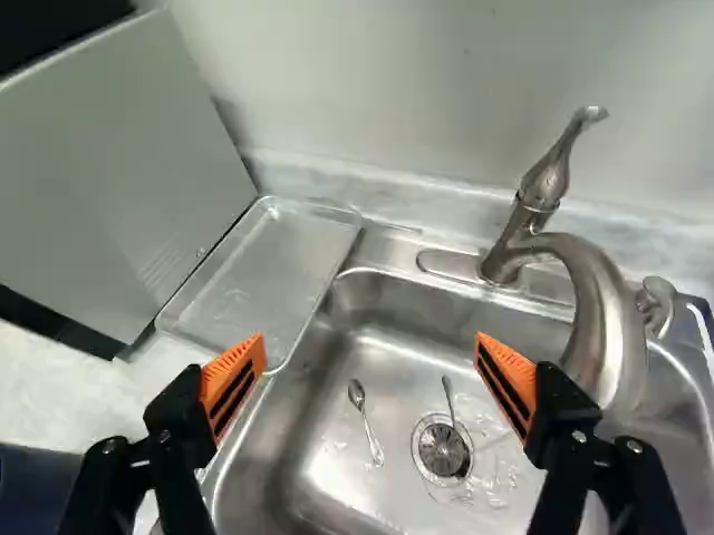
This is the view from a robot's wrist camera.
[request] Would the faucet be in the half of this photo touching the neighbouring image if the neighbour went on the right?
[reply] Yes.
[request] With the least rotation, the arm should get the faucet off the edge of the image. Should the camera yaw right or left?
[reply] Left.
